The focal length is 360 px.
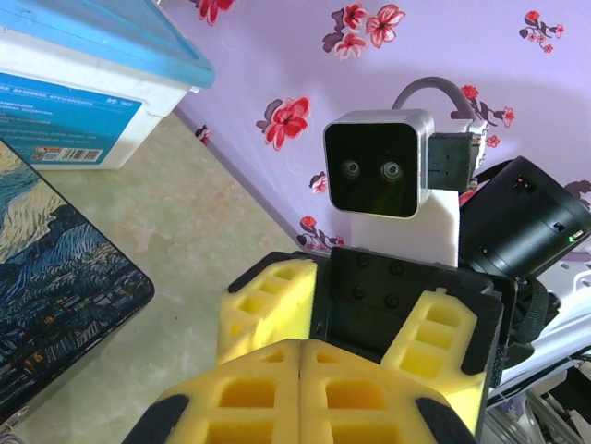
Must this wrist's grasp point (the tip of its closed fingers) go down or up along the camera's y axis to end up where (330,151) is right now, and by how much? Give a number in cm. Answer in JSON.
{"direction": "up", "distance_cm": 6.1}

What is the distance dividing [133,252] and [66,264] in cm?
16.9

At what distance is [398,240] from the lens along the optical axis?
0.572 feet

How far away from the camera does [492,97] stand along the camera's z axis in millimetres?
607

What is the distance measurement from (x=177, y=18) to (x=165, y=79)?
466 mm

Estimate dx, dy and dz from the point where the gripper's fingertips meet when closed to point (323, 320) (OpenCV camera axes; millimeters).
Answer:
(12, 17, 78)

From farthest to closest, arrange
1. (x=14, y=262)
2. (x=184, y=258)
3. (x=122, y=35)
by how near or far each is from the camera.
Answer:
(x=184, y=258) > (x=122, y=35) > (x=14, y=262)

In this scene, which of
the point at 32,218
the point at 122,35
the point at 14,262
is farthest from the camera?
the point at 122,35

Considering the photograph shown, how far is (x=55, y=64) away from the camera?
28.2 centimetres

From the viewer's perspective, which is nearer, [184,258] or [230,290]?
[230,290]

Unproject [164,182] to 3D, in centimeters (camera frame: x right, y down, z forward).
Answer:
(-19.2, -5.7, 53.2)

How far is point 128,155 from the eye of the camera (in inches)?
18.02

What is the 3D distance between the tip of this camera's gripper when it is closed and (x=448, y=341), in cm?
4.9

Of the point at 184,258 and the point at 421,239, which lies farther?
the point at 184,258

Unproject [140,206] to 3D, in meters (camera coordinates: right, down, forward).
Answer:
(-0.197, -0.019, 0.461)

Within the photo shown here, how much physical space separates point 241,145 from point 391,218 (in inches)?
24.93

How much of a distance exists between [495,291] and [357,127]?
0.288ft

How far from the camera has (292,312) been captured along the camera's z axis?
0.141 metres

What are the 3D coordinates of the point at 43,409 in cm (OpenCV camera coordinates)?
(-17.4, 12.9, 24.8)

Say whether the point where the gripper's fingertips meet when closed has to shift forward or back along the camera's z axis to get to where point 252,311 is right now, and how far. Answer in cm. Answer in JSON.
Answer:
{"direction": "forward", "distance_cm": 3.8}

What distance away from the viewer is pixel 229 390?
7.0 cm

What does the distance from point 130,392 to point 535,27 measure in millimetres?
730

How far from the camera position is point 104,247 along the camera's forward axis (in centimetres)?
26.6

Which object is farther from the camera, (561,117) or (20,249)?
(561,117)

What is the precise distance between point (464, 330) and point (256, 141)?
0.683 metres

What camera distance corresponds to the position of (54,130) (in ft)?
1.130

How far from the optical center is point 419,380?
0.326 feet
